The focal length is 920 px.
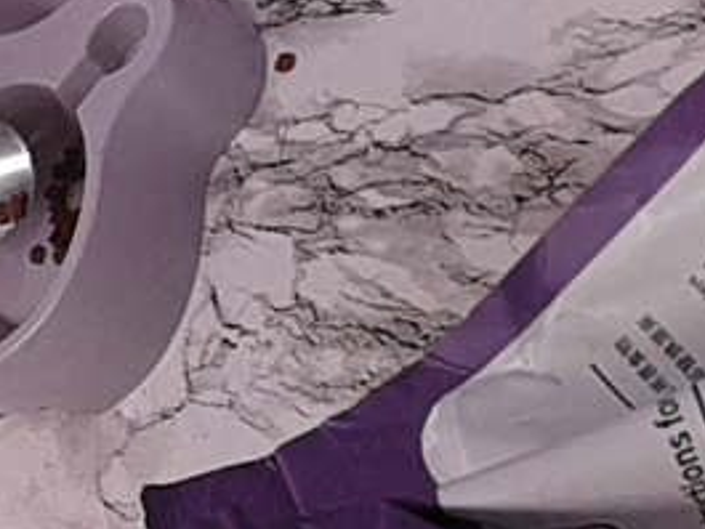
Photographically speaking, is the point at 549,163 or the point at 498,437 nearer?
the point at 498,437

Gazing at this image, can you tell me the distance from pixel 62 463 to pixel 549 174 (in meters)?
0.235

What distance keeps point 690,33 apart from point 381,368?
0.163 metres

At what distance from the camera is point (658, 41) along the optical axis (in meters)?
0.310

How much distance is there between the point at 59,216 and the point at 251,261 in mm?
104

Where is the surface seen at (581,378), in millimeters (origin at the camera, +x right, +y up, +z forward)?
(33, -17, 129)

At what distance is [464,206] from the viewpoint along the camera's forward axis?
1.069 ft

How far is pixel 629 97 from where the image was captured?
30.9cm

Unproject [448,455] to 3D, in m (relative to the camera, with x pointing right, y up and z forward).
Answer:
(0.013, -0.027, 0.129)

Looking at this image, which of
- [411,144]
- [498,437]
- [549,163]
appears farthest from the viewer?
[411,144]

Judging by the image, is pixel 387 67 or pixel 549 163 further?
pixel 387 67

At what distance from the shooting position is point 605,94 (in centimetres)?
31.3

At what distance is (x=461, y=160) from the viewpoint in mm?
332

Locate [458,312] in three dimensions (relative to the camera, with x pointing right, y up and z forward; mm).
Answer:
(36, -16, 314)

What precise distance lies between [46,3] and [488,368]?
15.82 inches

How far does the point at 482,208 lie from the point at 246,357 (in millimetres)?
106

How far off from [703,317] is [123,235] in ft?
0.870

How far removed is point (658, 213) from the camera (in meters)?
0.126

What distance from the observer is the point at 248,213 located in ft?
1.211

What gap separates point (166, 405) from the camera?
360mm

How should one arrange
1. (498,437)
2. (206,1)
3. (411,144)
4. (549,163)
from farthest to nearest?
(206,1)
(411,144)
(549,163)
(498,437)

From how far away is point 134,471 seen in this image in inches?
14.09
